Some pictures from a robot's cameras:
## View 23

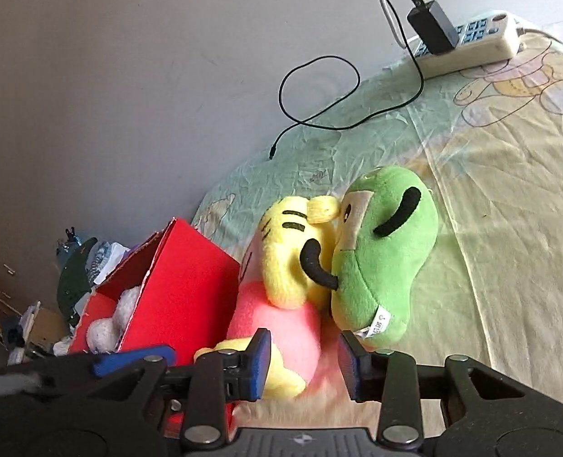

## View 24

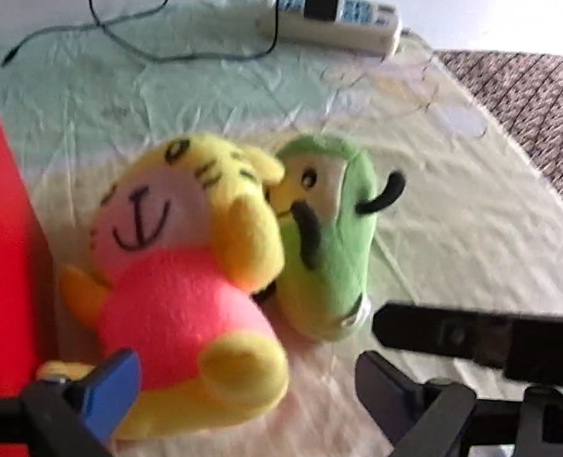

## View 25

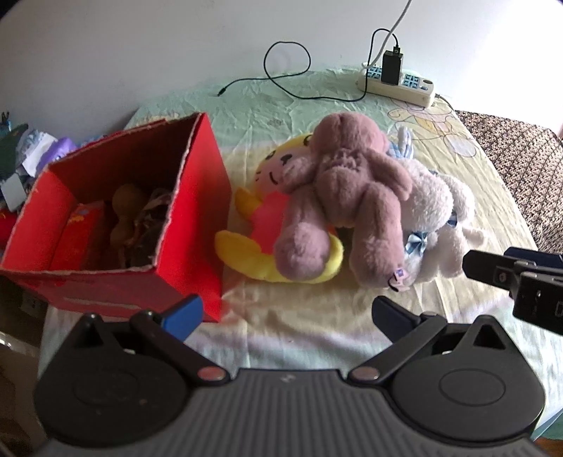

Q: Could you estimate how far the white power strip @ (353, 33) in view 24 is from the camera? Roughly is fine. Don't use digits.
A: Forty-nine centimetres
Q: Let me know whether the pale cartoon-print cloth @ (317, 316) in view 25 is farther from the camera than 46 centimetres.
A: No
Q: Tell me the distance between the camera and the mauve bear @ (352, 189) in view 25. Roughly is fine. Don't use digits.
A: Eighteen centimetres
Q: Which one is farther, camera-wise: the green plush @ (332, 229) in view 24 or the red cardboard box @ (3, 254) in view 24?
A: The green plush
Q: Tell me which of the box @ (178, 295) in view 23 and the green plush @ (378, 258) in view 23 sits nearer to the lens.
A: The green plush
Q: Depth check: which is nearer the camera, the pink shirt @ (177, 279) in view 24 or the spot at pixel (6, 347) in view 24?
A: The spot at pixel (6, 347) in view 24
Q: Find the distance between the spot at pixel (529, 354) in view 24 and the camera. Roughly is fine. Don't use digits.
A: Eleven centimetres
